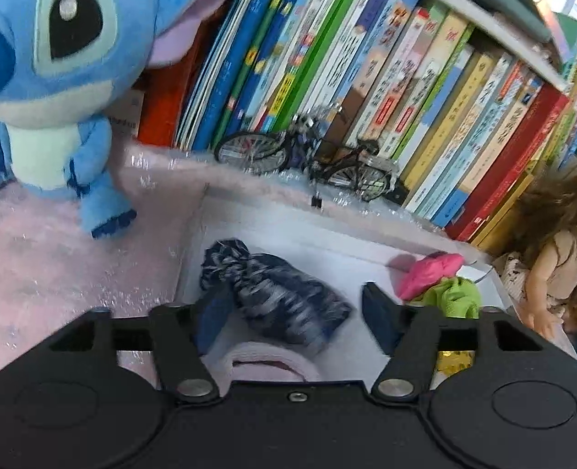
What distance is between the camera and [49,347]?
0.066 metres

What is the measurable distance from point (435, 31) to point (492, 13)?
72 millimetres

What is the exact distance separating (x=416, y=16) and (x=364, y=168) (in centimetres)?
15.8

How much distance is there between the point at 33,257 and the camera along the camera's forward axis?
0.168 m

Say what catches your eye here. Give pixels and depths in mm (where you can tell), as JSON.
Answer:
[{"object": "white box", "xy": [280, 224], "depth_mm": 260}, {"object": "navy patterned cloth pouch", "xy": [274, 293]}, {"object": "model bicycle", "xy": [304, 160], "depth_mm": 329}, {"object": "blue Stitch plush", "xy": [42, 68], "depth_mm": 113}]

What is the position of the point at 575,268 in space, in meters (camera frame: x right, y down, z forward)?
(0.352, 0.051, 0.310)

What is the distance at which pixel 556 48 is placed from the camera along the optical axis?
0.245 meters

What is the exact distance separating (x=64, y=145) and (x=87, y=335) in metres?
0.146

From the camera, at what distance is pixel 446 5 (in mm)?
243

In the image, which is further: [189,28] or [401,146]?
[401,146]

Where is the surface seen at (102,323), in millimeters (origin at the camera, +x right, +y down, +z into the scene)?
(-51, 25, 82)

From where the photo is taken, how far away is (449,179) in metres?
0.382

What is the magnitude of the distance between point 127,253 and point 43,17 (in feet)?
0.491

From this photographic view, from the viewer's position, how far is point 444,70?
0.291 metres

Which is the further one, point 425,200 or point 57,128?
point 425,200

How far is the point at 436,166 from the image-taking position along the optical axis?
377 mm

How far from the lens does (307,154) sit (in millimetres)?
327

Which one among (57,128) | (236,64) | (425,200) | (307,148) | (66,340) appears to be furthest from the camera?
(425,200)
